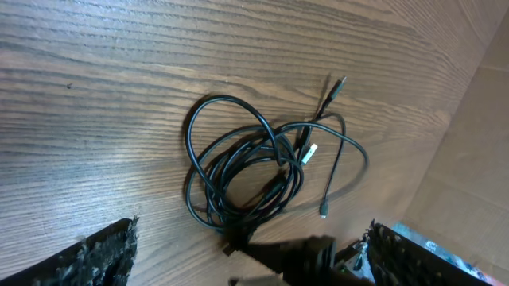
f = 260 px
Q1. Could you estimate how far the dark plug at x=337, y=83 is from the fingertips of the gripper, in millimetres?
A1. Around 278 millimetres, I'd say.

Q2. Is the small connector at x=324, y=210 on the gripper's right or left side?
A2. Right, I think.

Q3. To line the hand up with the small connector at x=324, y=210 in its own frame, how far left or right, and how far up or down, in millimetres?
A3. Move 124 millimetres right and 238 millimetres down.

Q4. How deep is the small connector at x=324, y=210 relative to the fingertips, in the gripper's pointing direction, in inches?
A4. 11.4 inches along the approach axis.

